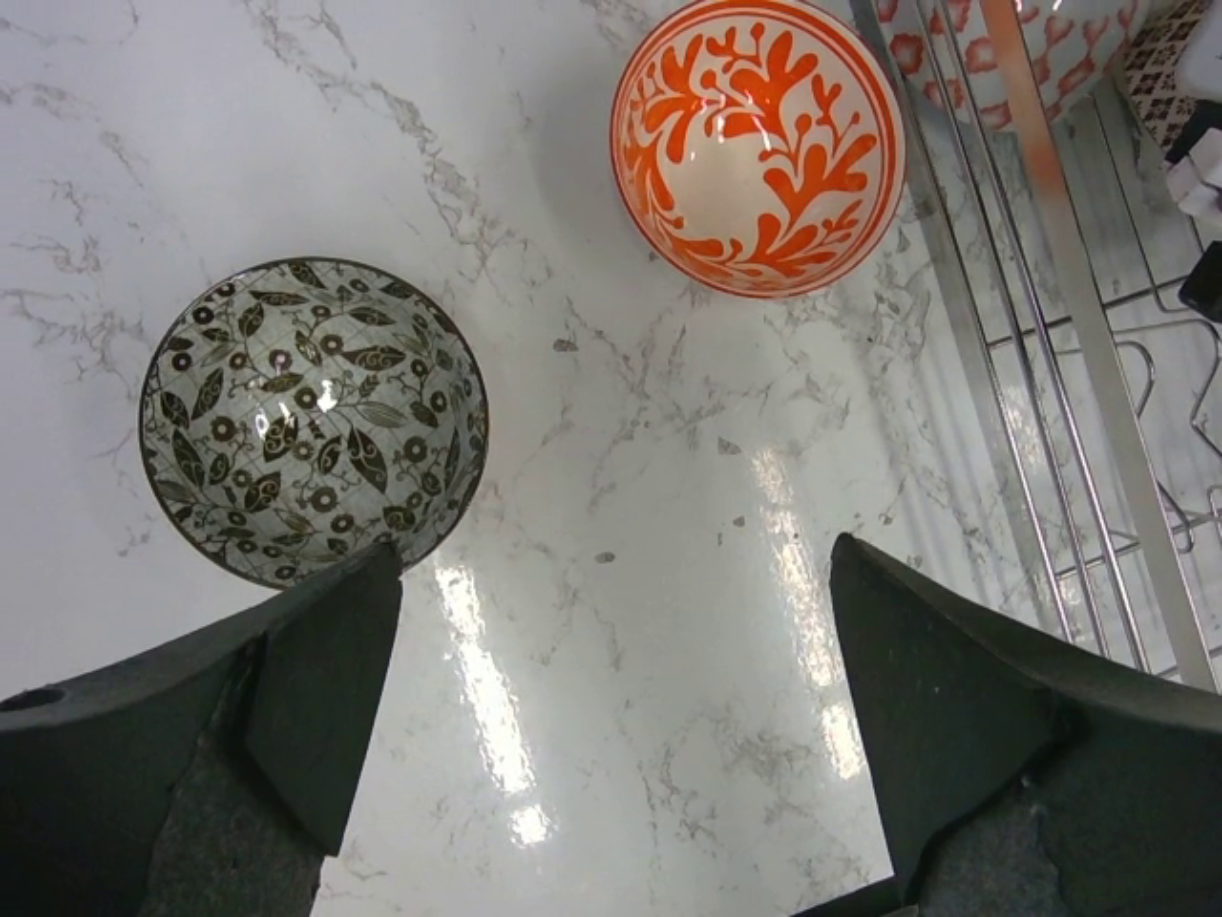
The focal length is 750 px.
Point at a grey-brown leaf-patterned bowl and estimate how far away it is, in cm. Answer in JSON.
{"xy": [316, 400], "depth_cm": 30.3}
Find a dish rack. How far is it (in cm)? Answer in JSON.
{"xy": [1062, 243], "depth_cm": 24.4}
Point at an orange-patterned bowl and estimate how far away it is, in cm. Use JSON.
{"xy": [757, 132], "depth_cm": 32.1}
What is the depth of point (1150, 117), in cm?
33.5
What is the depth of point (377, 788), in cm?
31.8
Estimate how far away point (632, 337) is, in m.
0.331
